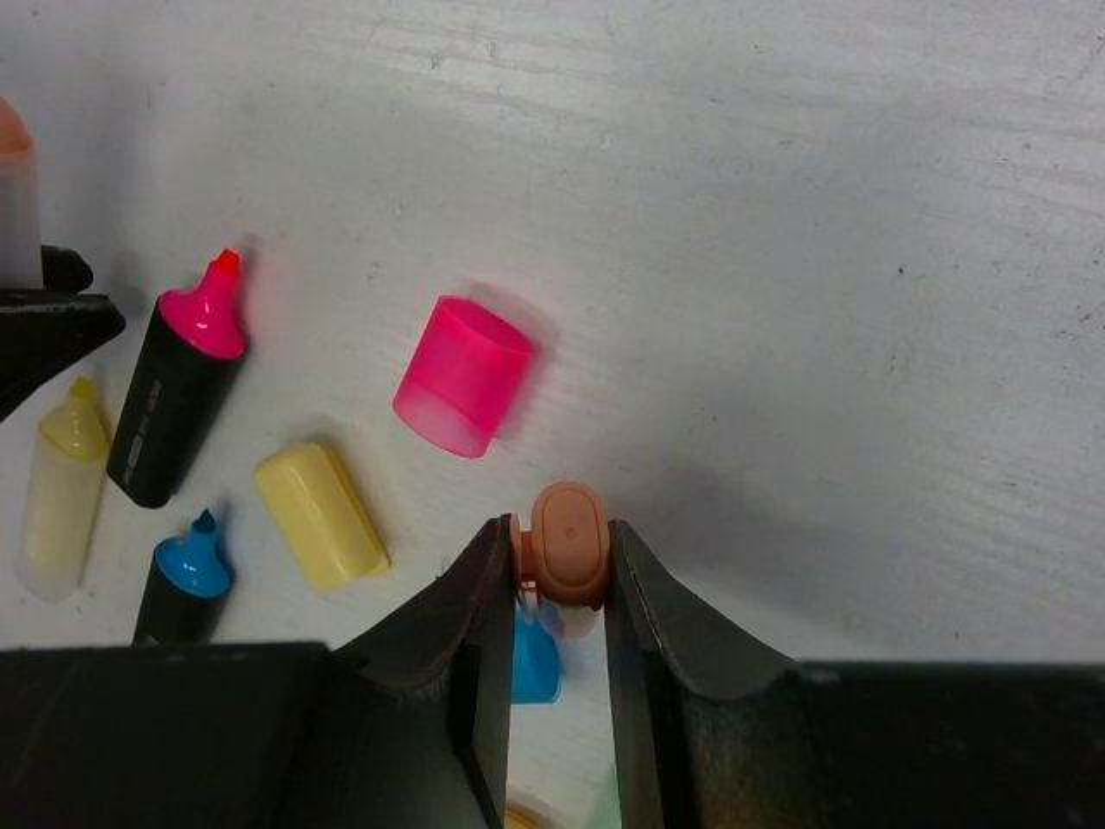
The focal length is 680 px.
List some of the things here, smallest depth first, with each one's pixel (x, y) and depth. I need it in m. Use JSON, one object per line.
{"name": "pink cap", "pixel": [468, 367], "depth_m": 0.154}
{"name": "black pink highlighter", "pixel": [194, 346], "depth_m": 0.180}
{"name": "yellow cap", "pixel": [306, 487], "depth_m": 0.181}
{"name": "blue cap", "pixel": [194, 563], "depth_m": 0.214}
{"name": "black blue highlighter", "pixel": [189, 582], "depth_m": 0.215}
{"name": "yellow highlighter", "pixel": [63, 496], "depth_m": 0.231}

